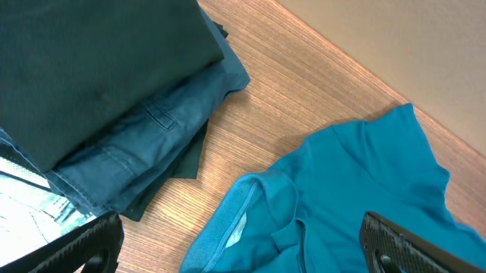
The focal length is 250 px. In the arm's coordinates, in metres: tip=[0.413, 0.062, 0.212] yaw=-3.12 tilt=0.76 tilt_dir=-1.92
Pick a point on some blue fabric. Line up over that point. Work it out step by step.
Blue fabric: at (100, 177)
Where the gripper would land: (182, 205)
Gap right in the picture ≈ -0.076 m
Gap up in the picture ≈ 0.025 m
Picture right, in the arm's axes = (cos(yaw), sin(yaw)) = (cos(-3.12), sin(-3.12)) = (-1.000, -0.022)
Picture up, in the arm's axes = (-sin(yaw), cos(yaw)) = (0.022, -1.000)
Move = gap right * picture right + gap up * picture up = -0.076 * (-1.000, -0.022) + 0.025 * (0.022, -1.000) = (0.077, -0.023) m
Target = tip + move = (0.413, 0.062) + (0.077, -0.023) = (0.490, 0.039) m
Distance to move = sqrt(0.077^2 + (-0.023)^2) = 0.080 m
Lined up before the move (within 0.02 m)? 0.080 >= 0.02, so no
